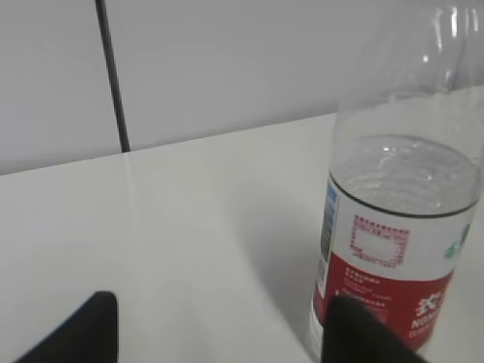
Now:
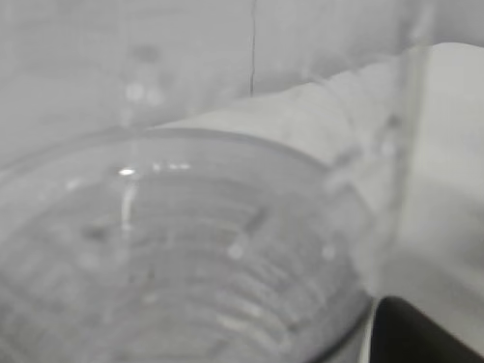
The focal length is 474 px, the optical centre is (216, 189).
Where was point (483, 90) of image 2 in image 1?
out of view
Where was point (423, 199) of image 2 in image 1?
out of view
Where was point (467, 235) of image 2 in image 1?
out of view
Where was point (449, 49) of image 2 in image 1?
out of view
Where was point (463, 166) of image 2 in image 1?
out of view
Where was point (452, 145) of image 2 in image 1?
out of view
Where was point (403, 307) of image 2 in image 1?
on the gripper
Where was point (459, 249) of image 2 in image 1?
out of view
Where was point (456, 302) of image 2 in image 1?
out of view
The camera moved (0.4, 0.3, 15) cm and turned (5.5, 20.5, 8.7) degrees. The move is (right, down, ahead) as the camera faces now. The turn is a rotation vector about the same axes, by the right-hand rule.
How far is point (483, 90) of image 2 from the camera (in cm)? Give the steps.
Same point in image 1: out of view, so can't triangulate
Estimated depth ≈ 45.4 cm
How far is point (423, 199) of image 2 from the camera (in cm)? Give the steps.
Same point in image 1: out of view, so can't triangulate
Estimated depth ≈ 31.2 cm
